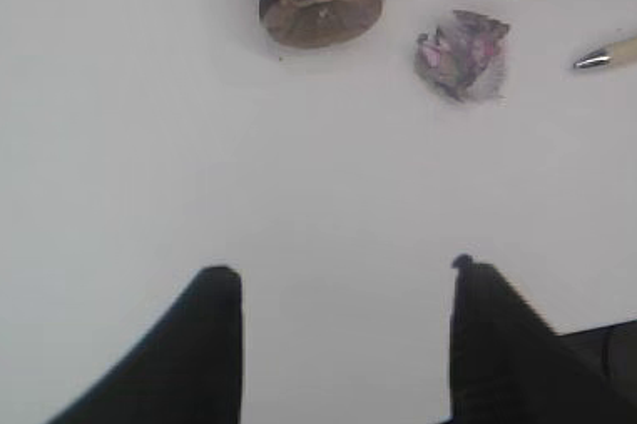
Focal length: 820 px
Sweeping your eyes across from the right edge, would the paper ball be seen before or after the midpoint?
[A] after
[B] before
B
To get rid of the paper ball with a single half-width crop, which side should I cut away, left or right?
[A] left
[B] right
B
